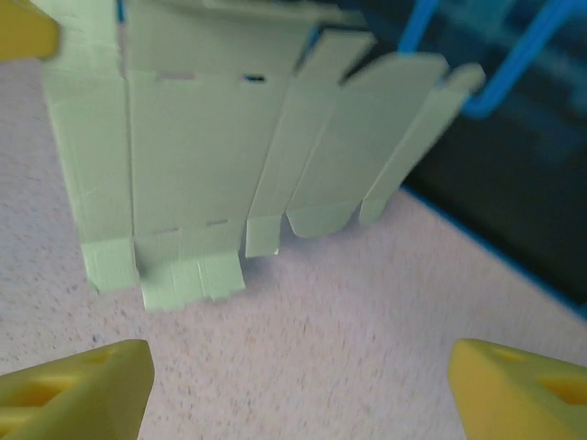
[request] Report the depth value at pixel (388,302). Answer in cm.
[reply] 43.6 cm
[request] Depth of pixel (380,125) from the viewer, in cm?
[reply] 30.1 cm
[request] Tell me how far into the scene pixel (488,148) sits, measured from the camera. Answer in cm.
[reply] 44.4 cm
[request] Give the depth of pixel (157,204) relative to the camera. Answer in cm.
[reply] 26.5 cm
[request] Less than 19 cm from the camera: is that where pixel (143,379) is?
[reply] Yes
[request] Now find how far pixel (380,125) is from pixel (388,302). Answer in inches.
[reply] 9.0 in
